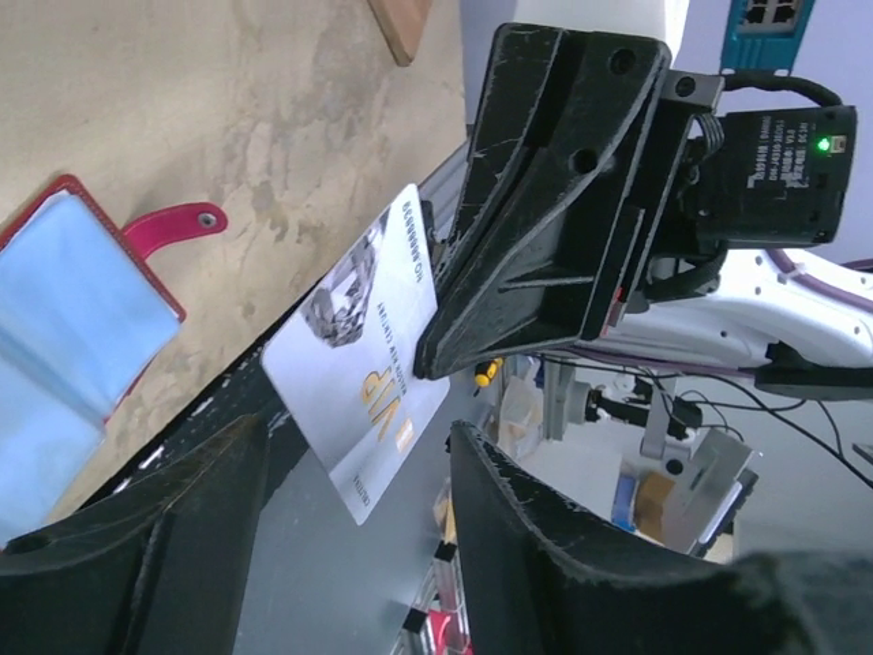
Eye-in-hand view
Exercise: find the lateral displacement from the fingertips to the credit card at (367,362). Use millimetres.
Probably 3mm to the right.
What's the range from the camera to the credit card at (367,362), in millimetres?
The credit card at (367,362) sits about 139mm away.
